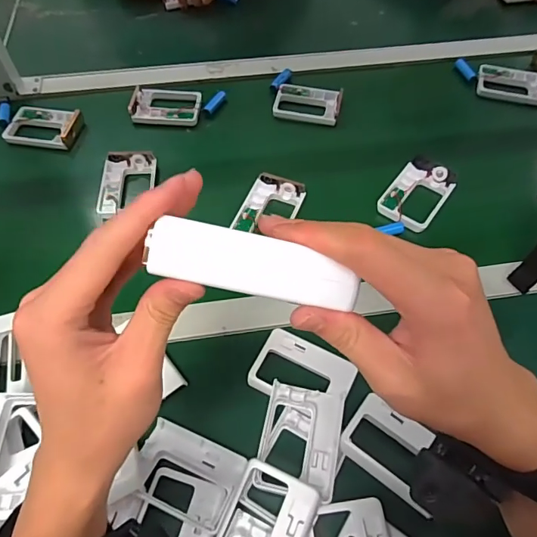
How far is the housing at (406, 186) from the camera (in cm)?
58.2
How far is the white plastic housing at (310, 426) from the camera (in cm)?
39.6
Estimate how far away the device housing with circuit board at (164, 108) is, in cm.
67.0
